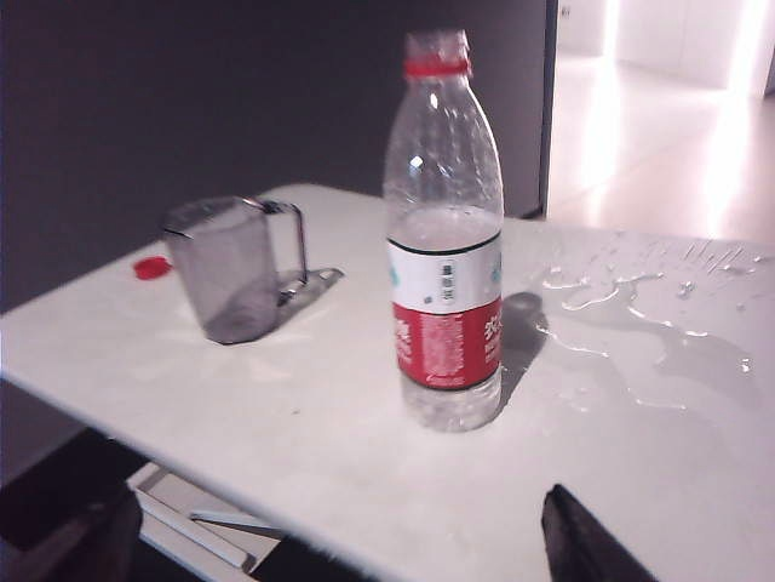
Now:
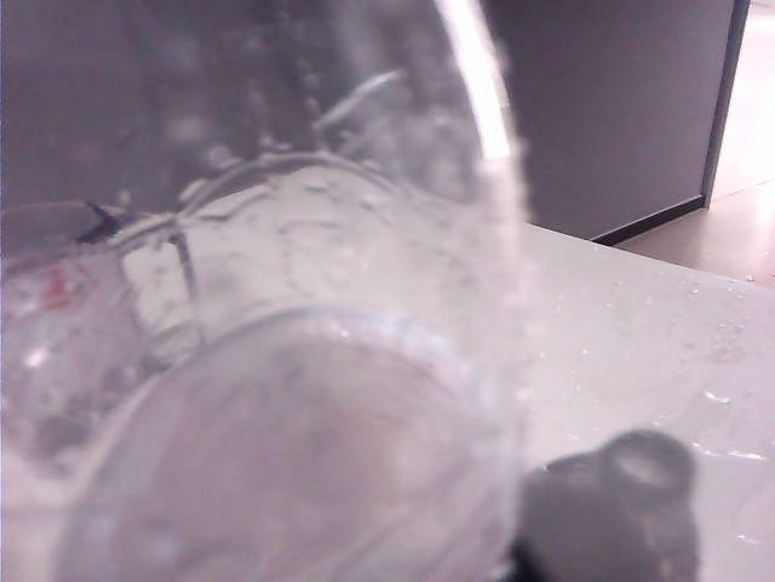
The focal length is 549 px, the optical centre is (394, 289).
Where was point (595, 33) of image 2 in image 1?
hidden
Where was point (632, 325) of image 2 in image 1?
[510, 248]
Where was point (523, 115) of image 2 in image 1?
hidden
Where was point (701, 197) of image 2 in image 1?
[540, 205]
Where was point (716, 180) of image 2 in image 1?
[549, 190]
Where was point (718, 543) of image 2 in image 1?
[558, 314]
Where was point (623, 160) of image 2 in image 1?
hidden
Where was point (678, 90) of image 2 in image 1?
[513, 119]
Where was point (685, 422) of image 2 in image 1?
[540, 280]
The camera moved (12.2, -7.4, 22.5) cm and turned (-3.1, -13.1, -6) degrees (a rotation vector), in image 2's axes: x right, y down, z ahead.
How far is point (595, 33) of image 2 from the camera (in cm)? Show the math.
In image 1: hidden, so can't triangulate
Estimated depth: about 163.6 cm
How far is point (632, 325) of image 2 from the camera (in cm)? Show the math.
In image 1: (510, 248)
Lens distortion: small
Without the rotation = (510, 248) rotated by (3.1, 13.1, 6) degrees = (657, 234)
Disparity in y = 234 - 325 = -91 px
Pixels from centre = 234 - 289 = -55 px
Depth = (focal length * move down - pixels from centre * move ahead) / disparity = (549 * (-7.4) - (-55) * 22.5) / (-91) = (-4062.6 - (-1237.5)) / (-91) = -2825.1 / (-91) = 31.0 cm
